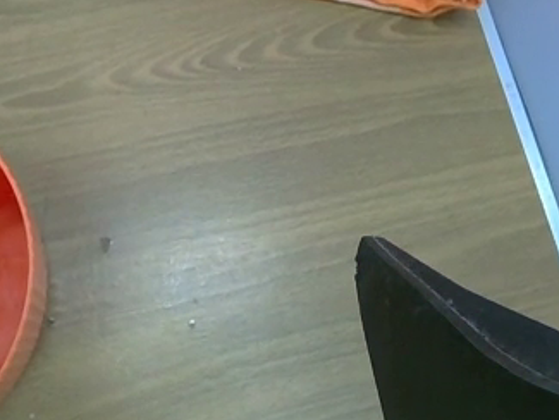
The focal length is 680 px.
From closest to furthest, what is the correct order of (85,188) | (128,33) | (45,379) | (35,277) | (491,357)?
(491,357) < (35,277) < (45,379) < (85,188) < (128,33)

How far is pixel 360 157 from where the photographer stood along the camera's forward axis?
38.3cm

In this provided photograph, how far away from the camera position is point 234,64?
0.377 m

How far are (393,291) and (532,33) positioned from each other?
372 mm

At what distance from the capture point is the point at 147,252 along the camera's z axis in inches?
13.57

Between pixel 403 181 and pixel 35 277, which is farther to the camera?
pixel 403 181

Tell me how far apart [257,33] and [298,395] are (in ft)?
0.649

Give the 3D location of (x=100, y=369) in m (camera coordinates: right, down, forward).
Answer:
(-0.088, 0.078, 0.328)

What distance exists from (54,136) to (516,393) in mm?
307

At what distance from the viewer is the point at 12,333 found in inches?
12.24

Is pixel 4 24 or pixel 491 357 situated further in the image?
pixel 4 24

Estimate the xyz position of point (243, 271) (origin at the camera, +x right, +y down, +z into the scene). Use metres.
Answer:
(-0.020, 0.031, 0.355)

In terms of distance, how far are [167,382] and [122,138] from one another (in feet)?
0.419

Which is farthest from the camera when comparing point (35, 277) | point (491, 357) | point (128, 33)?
point (128, 33)

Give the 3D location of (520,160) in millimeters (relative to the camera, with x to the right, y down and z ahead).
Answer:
(137, -29, 406)

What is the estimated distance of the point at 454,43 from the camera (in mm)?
412

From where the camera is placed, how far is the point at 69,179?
342 millimetres

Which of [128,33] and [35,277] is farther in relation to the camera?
[128,33]

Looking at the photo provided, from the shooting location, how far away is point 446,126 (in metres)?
0.399

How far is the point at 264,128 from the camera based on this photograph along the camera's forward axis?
0.373 meters

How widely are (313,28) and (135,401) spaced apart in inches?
8.96

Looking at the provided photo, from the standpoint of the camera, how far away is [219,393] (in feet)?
1.115

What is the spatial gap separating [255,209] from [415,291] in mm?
251
